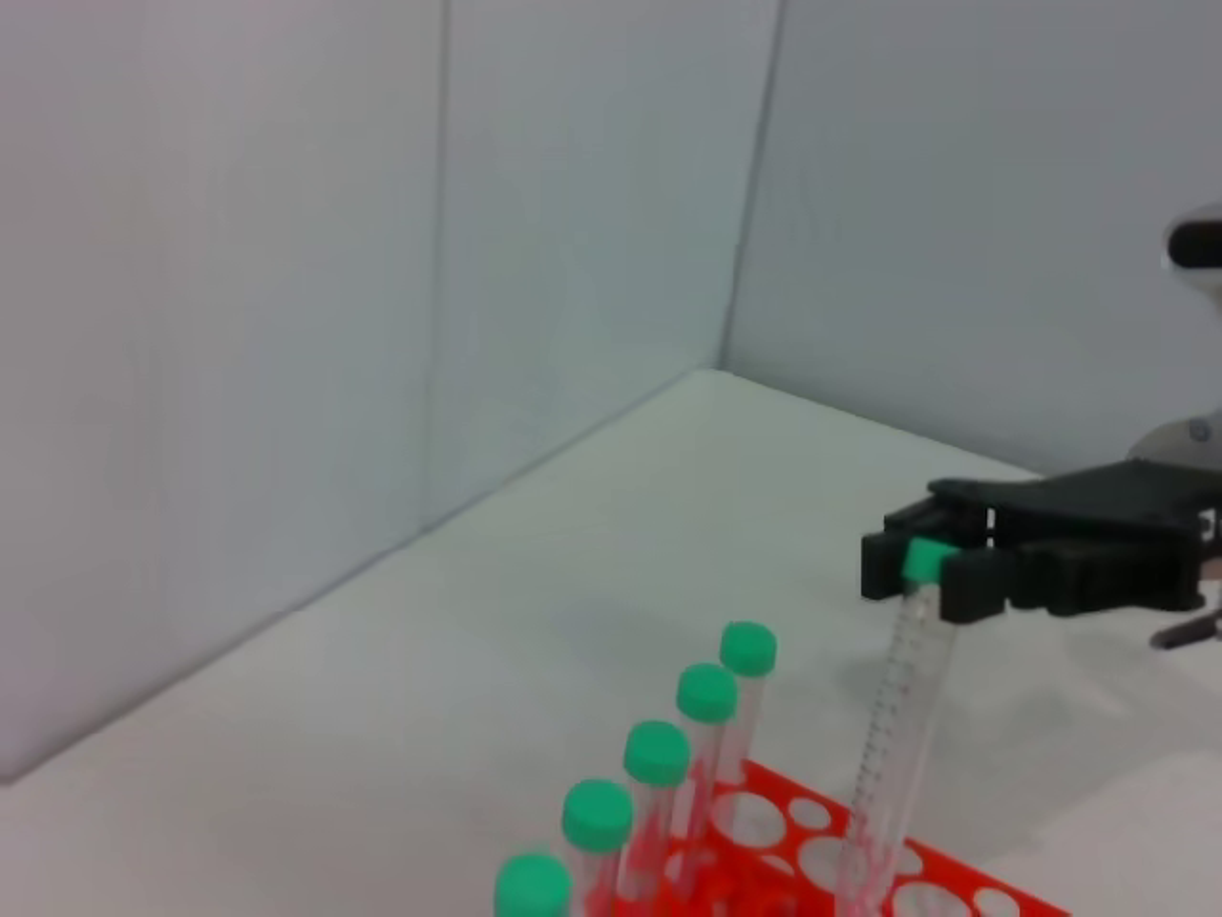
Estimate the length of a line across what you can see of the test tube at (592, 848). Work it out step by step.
Actual size ≈ 1.6 cm
Endpoints: (568, 848), (621, 848)
Size in pixels = 621 − 568 = 53 px
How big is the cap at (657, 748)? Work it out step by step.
Actual size ≈ 2.1 cm
Endpoints: (657, 721), (657, 786)
Size in pixels = 786 − 721 = 65 px
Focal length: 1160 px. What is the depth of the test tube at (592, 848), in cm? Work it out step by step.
Distance = focal length × actual size / size in pixels = 1160 × 1.6 / 53 = 35.0 cm
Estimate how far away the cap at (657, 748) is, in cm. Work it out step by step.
Distance = focal length × actual size / size in pixels = 1160 × 2.1 / 65 = 37.5 cm
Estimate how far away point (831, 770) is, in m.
0.546
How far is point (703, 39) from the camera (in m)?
0.760
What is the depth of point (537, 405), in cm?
74.3
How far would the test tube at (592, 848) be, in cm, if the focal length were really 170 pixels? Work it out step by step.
Distance = focal length × actual size / size in pixels = 170 × 1.6 / 53 = 5.1 cm
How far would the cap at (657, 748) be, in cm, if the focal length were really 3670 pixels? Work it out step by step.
Distance = focal length × actual size / size in pixels = 3670 × 2.1 / 65 = 118.6 cm
